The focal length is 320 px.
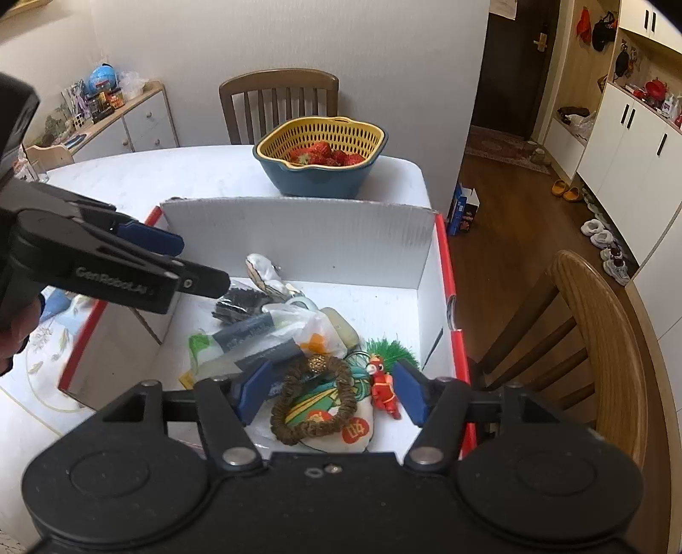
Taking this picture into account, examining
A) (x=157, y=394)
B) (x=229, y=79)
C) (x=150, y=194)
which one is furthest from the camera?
(x=229, y=79)

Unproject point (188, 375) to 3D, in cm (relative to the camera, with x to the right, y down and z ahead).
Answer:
(-13.0, 7.5, 25.4)

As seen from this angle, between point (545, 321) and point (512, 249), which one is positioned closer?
point (545, 321)

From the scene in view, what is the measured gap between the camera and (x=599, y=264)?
4.697 feet

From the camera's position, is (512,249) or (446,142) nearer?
(446,142)

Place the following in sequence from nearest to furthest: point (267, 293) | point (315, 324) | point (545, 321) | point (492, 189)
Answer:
point (315, 324), point (267, 293), point (545, 321), point (492, 189)

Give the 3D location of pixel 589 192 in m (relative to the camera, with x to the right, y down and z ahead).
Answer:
(1.930, -0.743, 1.741)

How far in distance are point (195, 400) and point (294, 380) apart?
155 mm

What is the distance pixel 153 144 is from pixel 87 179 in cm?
64.4

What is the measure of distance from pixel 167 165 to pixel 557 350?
146.8 centimetres

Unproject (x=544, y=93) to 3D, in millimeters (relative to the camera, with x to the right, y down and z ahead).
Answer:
(1894, -1780, 1973)

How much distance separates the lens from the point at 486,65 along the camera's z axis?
193.9 cm

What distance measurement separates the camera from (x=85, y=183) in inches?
22.19

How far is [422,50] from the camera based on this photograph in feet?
2.877

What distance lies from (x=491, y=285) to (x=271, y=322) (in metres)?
1.342

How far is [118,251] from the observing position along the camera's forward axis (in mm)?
118

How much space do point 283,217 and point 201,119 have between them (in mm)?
1256

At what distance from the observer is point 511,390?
8.2 centimetres

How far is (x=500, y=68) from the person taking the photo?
1934 mm

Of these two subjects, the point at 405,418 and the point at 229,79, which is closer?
the point at 405,418

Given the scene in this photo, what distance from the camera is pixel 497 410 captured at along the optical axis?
0.079 m

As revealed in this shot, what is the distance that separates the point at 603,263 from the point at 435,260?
6.416ft

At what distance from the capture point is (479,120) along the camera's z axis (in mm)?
2360
